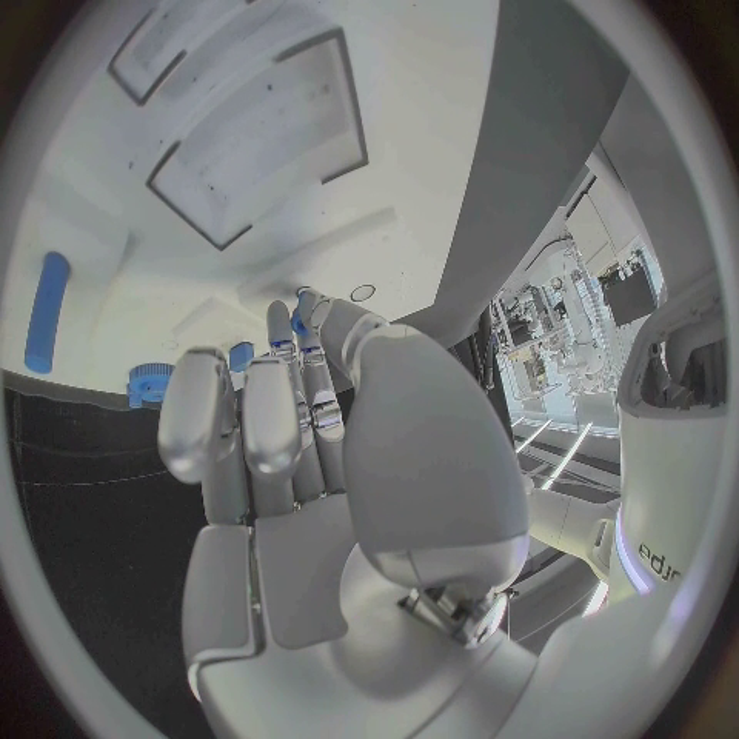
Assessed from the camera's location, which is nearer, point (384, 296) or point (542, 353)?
point (384, 296)

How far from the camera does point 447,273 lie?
0.653 feet

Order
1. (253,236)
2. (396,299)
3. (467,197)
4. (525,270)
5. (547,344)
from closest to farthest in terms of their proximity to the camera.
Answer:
(253,236) → (467,197) → (396,299) → (525,270) → (547,344)

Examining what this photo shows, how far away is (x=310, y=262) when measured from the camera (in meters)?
0.124

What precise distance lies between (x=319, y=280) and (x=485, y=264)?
192mm

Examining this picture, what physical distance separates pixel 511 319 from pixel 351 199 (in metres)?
3.436

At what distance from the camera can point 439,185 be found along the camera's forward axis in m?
0.099

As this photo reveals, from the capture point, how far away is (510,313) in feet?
8.622

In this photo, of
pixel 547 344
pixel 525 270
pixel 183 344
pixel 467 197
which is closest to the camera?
pixel 467 197

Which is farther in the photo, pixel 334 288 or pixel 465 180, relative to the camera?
pixel 334 288

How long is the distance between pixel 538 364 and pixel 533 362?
0.356 ft

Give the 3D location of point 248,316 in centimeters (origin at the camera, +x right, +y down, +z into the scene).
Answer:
(-8.9, -3.3, 14.6)

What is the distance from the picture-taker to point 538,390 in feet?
7.810

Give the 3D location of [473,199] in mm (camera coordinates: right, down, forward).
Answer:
(78, -96, 115)

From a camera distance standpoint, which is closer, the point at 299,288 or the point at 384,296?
the point at 299,288

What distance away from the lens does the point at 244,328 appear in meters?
0.156

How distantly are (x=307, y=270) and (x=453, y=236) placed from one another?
0.118 meters

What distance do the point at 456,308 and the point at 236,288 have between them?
306 mm

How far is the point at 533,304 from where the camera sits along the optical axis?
2.571m

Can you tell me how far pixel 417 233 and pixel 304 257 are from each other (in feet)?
0.265

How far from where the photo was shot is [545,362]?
2339 mm

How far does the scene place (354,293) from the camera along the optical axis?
17.1 cm

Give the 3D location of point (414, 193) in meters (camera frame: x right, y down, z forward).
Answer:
(0.031, -0.081, 0.101)
